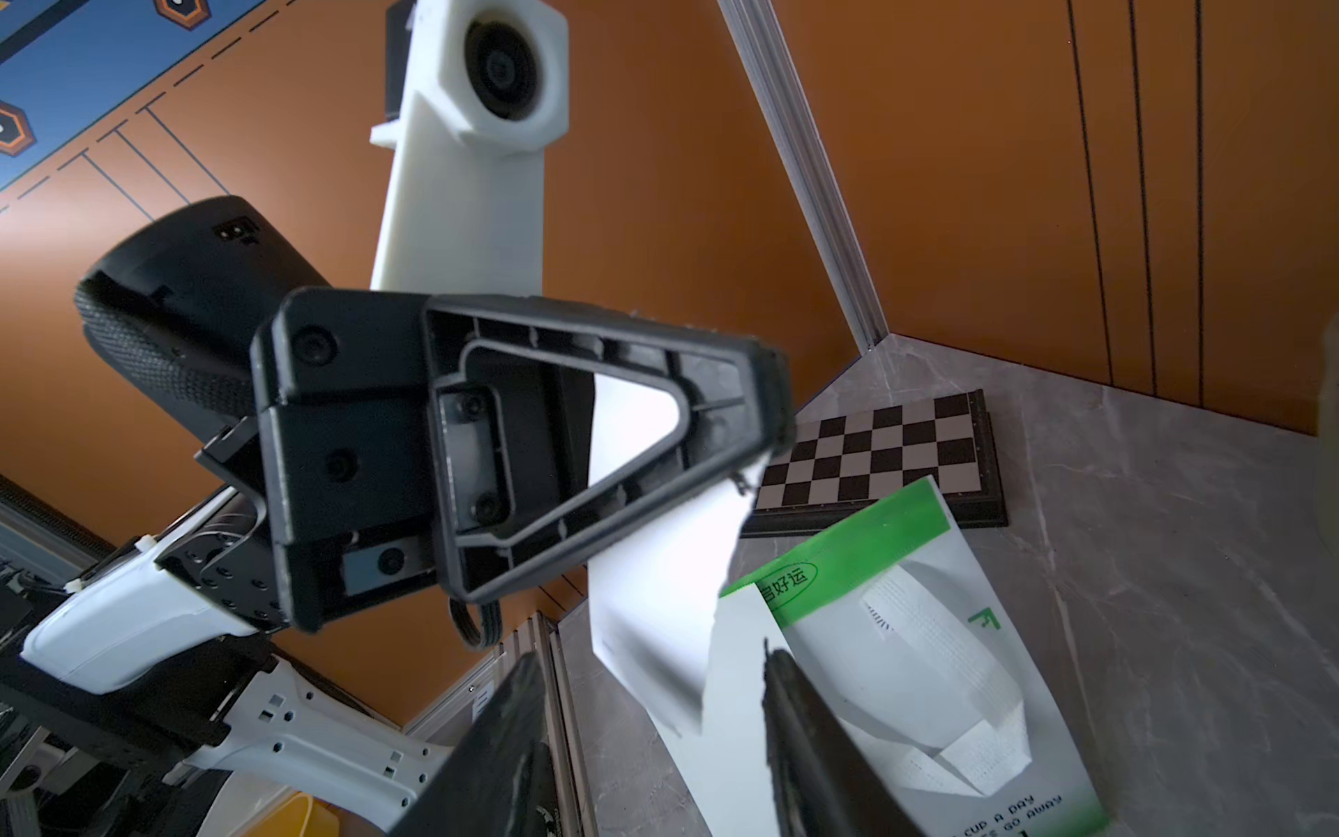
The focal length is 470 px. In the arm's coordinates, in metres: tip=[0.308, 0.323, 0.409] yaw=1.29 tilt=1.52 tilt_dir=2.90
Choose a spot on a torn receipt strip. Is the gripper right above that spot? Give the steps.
Torn receipt strip: pixel (651, 600)
Spot straight below the gripper: (659, 676)
Gap right in the image ~ 0.005 m
Gap up in the image ~ 0.008 m
Image right, in the arm's axes = (cos(yaw), sin(yaw)) = (cos(1.29), sin(1.29)) = (0.277, 0.961)
Image up, in the arm's axes = (-sin(yaw), cos(yaw)) = (-0.961, 0.277)
Move = gap right * image right + gap up * image up = 0.005 * (0.277, 0.961) + 0.008 * (-0.961, 0.277) = (-0.006, 0.007) m
Goal = tip + move = (0.308, 0.323) + (-0.006, 0.007) = (0.302, 0.330) m
Length of the move = sqrt((-0.006)**2 + 0.007**2) = 0.009 m
Lined up (within 0.02 m)? 0.009 < 0.02, so yes
